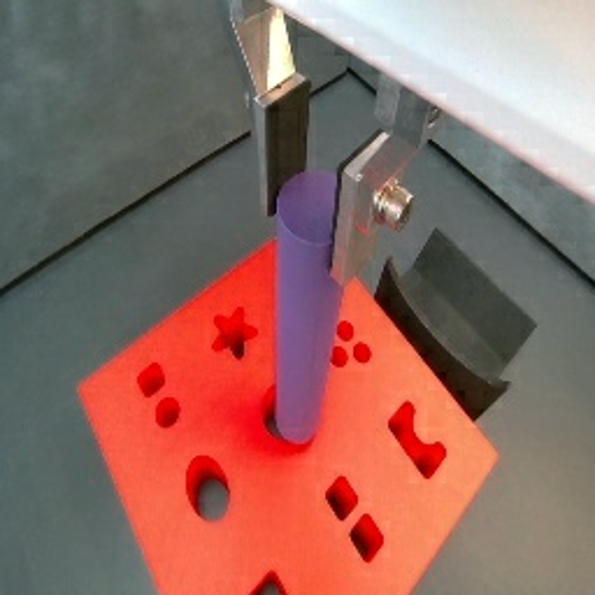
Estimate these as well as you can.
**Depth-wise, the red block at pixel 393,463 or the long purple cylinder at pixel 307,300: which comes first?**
The long purple cylinder

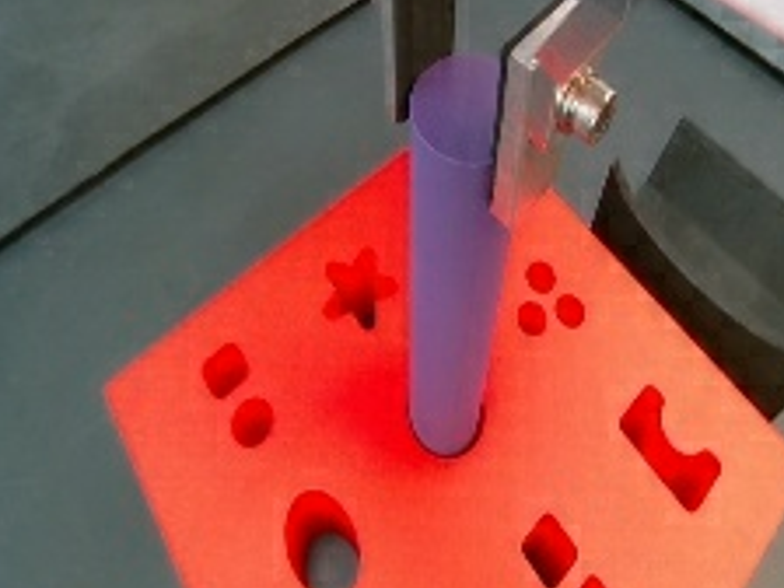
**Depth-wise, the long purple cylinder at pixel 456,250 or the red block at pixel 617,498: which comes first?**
The long purple cylinder

